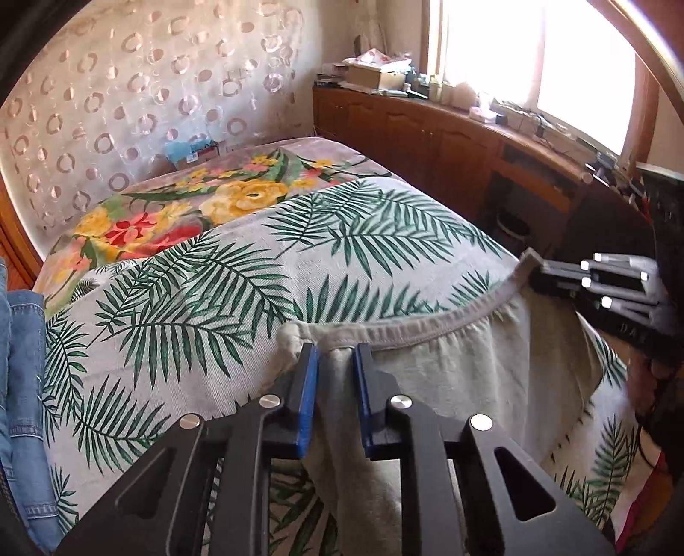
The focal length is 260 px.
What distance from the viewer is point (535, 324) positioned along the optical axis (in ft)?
0.511

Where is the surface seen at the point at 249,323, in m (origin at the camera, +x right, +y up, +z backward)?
(-0.062, -0.025, -0.182)

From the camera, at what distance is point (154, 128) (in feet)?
3.863

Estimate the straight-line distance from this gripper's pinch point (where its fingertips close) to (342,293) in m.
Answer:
0.077

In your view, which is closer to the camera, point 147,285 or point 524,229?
point 147,285

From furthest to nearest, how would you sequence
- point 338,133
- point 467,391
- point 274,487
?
point 338,133 > point 467,391 > point 274,487

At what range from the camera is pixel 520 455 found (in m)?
0.047

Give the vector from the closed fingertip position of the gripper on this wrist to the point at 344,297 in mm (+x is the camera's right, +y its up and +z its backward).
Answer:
(7, 28, -67)

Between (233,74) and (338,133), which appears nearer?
(233,74)

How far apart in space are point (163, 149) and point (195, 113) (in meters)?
0.324

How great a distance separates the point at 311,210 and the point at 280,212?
34mm

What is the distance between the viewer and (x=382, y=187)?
317 mm

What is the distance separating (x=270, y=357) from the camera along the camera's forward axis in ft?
0.540

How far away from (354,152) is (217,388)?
1.150m

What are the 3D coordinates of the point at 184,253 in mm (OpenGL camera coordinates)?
(-152, 35, -233)

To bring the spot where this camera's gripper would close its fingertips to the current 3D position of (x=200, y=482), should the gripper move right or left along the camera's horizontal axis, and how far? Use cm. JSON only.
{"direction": "left", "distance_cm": 3.6}

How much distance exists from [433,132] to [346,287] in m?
1.286

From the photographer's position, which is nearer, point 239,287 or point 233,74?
point 239,287

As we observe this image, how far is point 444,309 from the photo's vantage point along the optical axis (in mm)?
191

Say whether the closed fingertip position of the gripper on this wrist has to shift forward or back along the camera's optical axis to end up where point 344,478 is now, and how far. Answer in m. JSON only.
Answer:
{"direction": "back", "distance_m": 0.038}

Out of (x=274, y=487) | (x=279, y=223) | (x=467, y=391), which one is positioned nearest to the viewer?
(x=274, y=487)

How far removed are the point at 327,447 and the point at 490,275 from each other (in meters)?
0.204

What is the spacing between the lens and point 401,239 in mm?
246

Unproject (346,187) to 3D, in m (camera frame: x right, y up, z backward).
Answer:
(0.014, 0.127, -0.313)

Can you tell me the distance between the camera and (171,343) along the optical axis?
168mm

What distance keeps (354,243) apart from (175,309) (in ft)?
0.549

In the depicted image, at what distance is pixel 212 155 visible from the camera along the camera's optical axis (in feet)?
4.541
